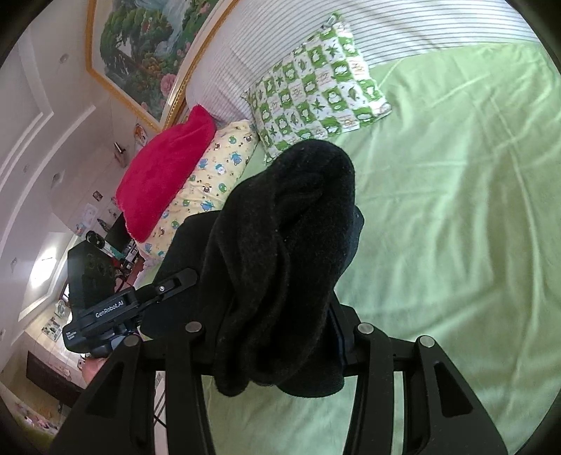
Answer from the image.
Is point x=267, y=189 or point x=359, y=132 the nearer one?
point x=267, y=189
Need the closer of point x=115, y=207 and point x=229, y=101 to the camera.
point x=229, y=101
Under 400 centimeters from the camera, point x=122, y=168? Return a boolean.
true
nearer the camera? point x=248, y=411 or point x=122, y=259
point x=248, y=411
